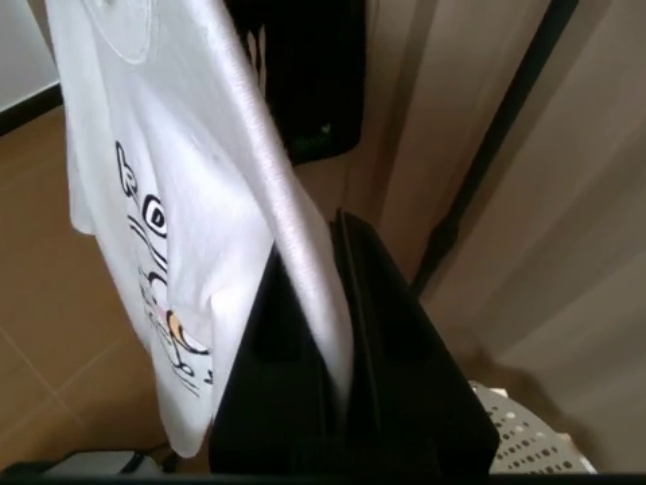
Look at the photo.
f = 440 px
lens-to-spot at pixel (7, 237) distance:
55.2 inches
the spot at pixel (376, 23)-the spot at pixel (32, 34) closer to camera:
the spot at pixel (376, 23)
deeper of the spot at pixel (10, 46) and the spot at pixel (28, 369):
the spot at pixel (10, 46)
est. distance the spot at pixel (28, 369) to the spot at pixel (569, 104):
55.6 inches
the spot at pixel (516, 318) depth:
38.0 inches
